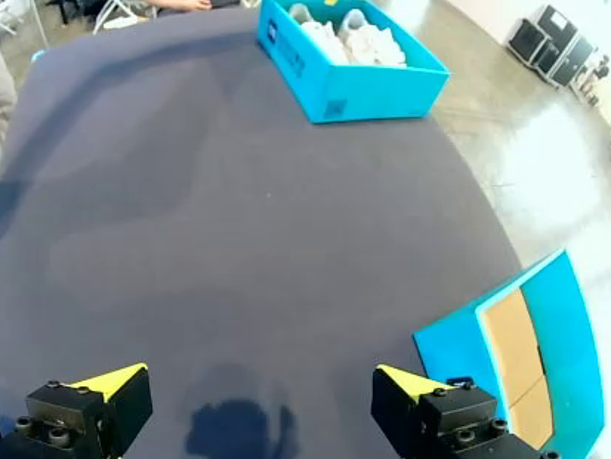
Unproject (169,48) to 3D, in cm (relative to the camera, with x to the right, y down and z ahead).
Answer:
(-31.8, -46.4, 62.9)

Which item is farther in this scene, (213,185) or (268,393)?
(213,185)

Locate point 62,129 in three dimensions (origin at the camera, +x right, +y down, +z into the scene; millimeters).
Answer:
(-472, -217, 461)

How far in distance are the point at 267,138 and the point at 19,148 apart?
1.700 ft

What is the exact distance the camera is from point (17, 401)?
0.788 ft

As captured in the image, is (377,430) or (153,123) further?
(153,123)

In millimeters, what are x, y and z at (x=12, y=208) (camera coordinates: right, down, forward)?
(-508, -54, 366)

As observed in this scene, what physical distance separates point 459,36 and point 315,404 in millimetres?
4695

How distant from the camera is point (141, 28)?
668 mm

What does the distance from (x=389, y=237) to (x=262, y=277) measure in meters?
0.216

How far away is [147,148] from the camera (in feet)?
1.557

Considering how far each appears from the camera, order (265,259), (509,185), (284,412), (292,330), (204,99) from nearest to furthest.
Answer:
(284,412)
(292,330)
(265,259)
(204,99)
(509,185)

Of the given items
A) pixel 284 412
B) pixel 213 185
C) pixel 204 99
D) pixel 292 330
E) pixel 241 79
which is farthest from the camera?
pixel 241 79

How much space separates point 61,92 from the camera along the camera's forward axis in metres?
0.507

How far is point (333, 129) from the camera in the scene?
0.580 m

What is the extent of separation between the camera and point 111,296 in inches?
13.93

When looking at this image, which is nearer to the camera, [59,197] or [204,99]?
[59,197]

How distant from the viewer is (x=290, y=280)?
42.3 cm

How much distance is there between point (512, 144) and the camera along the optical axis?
2266mm

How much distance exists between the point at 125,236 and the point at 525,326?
72.4 centimetres

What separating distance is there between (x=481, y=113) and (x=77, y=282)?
9.811ft

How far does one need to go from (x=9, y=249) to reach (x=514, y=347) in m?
0.899

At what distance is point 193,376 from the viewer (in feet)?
1.100
